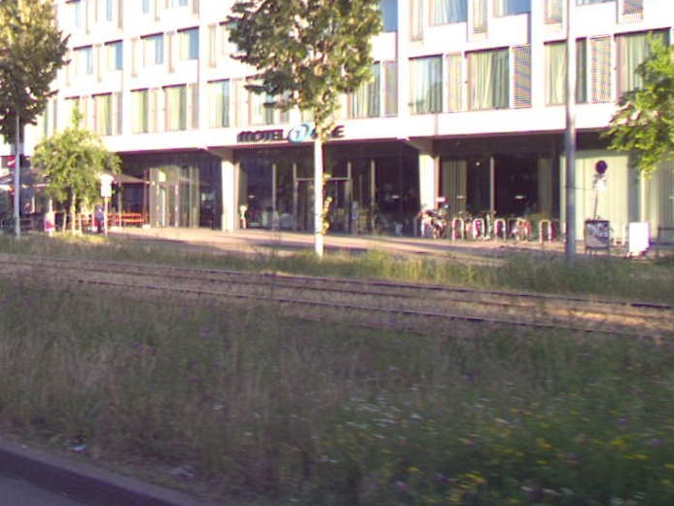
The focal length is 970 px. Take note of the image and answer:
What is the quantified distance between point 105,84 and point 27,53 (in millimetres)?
29252

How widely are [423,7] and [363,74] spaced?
77.0 feet

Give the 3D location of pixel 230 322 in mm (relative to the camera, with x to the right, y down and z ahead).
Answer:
(-1029, 649, 9422)

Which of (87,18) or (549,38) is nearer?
(549,38)

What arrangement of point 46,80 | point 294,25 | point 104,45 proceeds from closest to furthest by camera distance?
point 294,25
point 46,80
point 104,45

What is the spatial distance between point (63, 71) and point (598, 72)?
67.5 ft

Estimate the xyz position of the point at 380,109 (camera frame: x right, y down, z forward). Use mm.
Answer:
(1773, -6006, 42585)

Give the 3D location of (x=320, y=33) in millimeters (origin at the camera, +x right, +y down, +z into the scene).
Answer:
(-319, -4110, 18811)

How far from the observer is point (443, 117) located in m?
40.9

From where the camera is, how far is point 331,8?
60.2ft

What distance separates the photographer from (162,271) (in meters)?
17.5

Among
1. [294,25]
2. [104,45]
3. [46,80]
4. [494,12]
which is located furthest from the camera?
[104,45]

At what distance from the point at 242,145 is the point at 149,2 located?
33.4ft

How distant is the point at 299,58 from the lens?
19.5 m

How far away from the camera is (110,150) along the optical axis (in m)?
52.4

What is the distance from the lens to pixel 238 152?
50.1 m

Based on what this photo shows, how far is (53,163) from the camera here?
42.3 meters

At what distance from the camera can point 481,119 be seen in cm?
3998

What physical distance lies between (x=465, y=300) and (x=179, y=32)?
39279mm

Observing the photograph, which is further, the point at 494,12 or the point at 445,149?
the point at 445,149

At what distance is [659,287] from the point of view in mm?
14585

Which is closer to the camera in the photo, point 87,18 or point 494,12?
point 494,12

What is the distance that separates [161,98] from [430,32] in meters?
15.8
